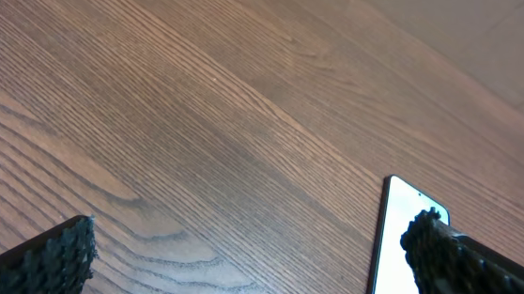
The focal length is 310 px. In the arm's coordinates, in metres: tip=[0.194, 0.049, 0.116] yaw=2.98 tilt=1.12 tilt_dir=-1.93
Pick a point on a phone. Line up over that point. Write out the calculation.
Phone: at (405, 200)
Where the gripper would land: (160, 287)
Offset right in the picture ≈ 0.229 m
Offset up in the picture ≈ 0.091 m
Picture right, in the arm's axes = (cos(yaw), sin(yaw)) = (cos(2.98), sin(2.98)) = (-0.987, 0.161)
Picture up, in the arm's axes = (-sin(yaw), cos(yaw)) = (-0.161, -0.987)
Move = offset right · picture right + offset up · picture up = 0.229 · (-0.987, 0.161) + 0.091 · (-0.161, -0.987) = (-0.241, -0.053) m
New position = tip + move = (0.194, 0.049) + (-0.241, -0.053) = (-0.047, -0.004) m
Distance to move = √((-0.241)² + (-0.053)²) = 0.247 m
Lined up to begin with (within 0.02 m)? 0.247 ≥ 0.02, so no
